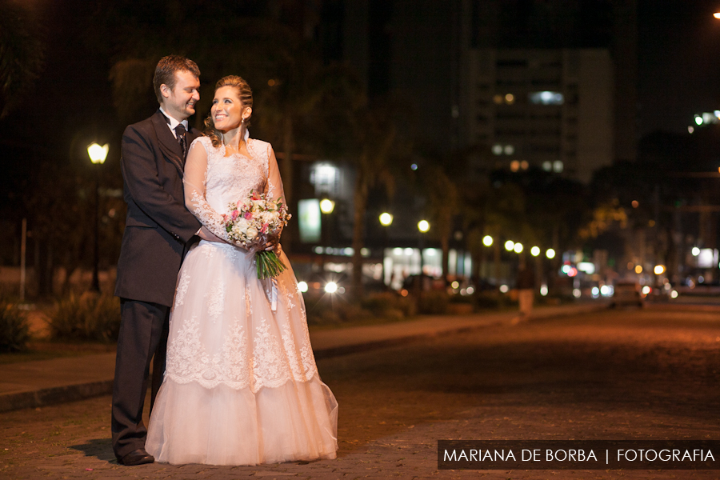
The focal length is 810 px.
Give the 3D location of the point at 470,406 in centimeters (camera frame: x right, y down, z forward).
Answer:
(115, 172, 839)

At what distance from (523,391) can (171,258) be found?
5.67m

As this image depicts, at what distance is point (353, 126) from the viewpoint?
28.6 m

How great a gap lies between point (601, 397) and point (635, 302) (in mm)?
34098

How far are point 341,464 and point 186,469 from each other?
998 mm

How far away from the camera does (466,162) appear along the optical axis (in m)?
38.0

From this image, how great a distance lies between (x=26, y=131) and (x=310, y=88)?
823cm

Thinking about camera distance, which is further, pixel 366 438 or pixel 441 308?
pixel 441 308

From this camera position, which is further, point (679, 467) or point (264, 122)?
point (264, 122)

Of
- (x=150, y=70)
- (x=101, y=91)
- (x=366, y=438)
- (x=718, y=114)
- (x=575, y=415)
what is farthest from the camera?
(x=718, y=114)

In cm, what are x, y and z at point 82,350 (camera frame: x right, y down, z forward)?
(-465, 186, 1361)

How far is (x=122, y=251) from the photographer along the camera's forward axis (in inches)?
210

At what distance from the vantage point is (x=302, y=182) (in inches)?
2559

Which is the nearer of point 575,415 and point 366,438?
point 366,438

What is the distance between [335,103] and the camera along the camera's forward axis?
27219mm

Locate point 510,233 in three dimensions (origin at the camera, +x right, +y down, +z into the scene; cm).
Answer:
(911, -41, 4928)

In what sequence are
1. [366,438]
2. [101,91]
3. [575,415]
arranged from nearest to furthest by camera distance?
[366,438] < [575,415] < [101,91]

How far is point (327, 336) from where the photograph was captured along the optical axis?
57.9ft

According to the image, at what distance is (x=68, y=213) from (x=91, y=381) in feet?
67.2

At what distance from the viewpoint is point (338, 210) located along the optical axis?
61375mm

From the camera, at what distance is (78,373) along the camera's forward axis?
10477mm

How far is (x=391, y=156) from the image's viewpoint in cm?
3178

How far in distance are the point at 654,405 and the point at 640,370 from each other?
13.0ft
